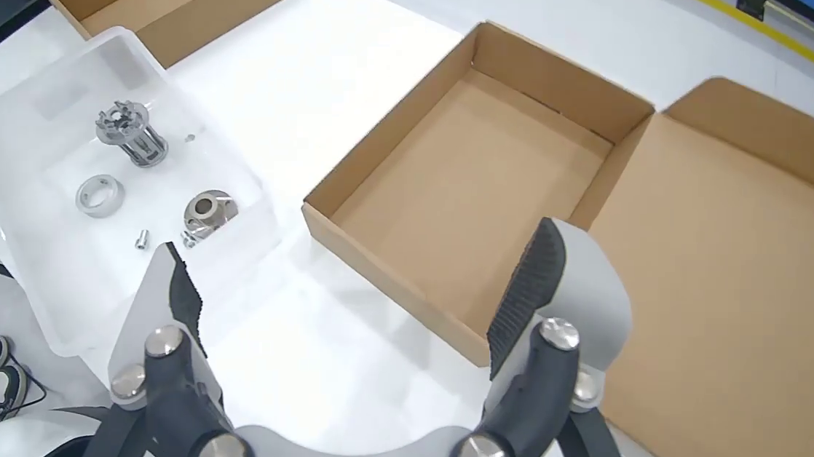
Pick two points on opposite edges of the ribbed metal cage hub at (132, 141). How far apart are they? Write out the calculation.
True span ≈ 7.3 cm
Edges: (112, 106), (147, 167)
Span in the image = √((147 - 112)² + (167 - 106)²) = 70 px
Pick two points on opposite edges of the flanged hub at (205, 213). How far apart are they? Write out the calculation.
True span ≈ 5.5 cm
Edges: (184, 229), (228, 196)
Span in the image = √((228 - 184)² + (229 - 196)²) = 55 px
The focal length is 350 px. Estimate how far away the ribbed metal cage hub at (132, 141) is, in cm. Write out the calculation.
Depth = focal length · true span / span in the image = 350 · 7.3 / 70 = 36.5 cm
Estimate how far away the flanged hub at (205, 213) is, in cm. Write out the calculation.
Depth = focal length · true span / span in the image = 350 · 5.5 / 55 = 35.0 cm
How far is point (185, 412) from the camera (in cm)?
6.7
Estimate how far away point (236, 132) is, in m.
0.418
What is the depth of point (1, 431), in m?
0.513
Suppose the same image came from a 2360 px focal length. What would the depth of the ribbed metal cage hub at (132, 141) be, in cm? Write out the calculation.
Depth = focal length · true span / span in the image = 2360 · 7.3 / 70 = 246.1 cm
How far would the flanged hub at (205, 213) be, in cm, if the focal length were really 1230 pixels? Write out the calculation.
Depth = focal length · true span / span in the image = 1230 · 5.5 / 55 = 123.0 cm
